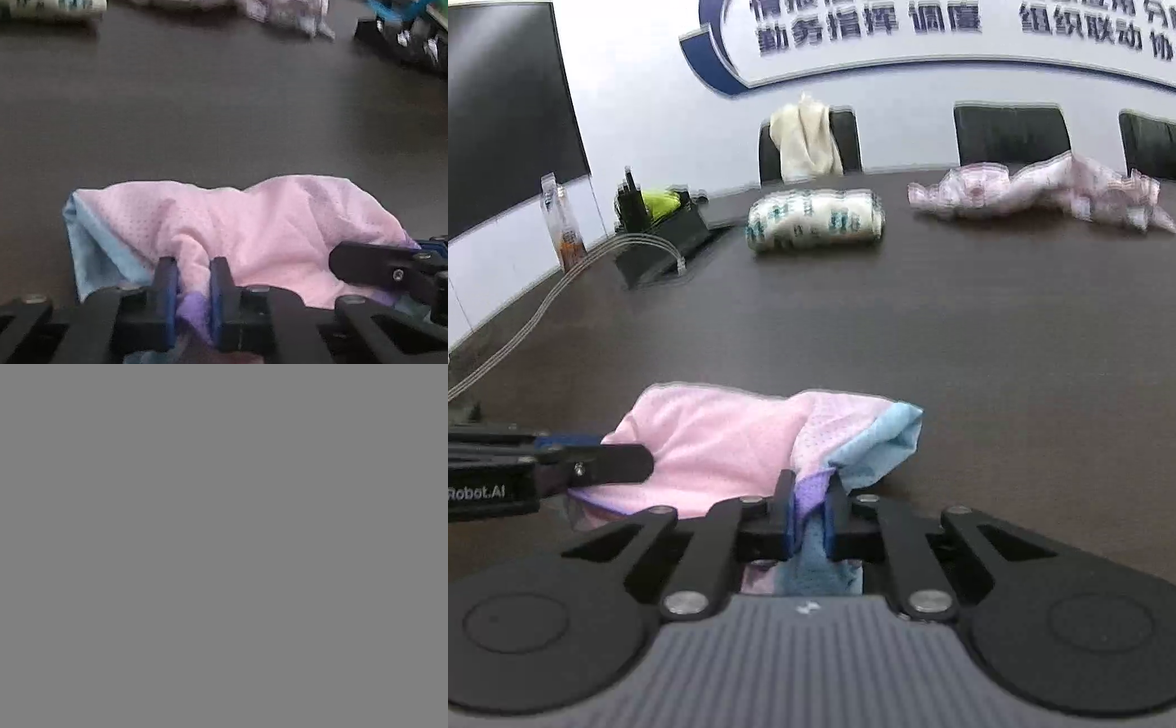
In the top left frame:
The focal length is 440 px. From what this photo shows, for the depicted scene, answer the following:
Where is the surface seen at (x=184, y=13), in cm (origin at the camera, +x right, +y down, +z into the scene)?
(-5.6, -25.3, 62.7)

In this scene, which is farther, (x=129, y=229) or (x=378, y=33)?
(x=378, y=33)

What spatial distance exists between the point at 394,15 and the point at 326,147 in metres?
0.544

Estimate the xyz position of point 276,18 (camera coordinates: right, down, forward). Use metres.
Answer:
(0.094, -0.283, 0.729)

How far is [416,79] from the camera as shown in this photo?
0.776 metres

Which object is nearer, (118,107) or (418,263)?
(418,263)

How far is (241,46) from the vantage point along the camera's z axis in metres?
0.570

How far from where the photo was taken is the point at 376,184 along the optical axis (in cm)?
38.3

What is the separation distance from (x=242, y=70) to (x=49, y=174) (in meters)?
0.303

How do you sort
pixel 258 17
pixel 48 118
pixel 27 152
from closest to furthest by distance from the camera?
pixel 27 152
pixel 48 118
pixel 258 17

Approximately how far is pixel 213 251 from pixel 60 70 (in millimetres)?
274

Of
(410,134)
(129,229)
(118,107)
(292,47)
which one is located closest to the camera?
(129,229)

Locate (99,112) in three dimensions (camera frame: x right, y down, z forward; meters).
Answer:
(-0.097, -0.054, 0.332)

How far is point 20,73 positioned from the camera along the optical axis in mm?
345

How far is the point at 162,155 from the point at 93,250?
0.143 metres

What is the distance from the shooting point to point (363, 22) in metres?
0.883

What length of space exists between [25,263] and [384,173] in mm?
329

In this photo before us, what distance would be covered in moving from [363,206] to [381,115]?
1.176 feet

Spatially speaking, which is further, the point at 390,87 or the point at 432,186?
the point at 390,87

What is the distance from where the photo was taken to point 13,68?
0.346 meters

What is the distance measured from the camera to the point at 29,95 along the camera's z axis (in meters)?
0.321

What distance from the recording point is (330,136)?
430 millimetres

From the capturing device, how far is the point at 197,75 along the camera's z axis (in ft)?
1.470
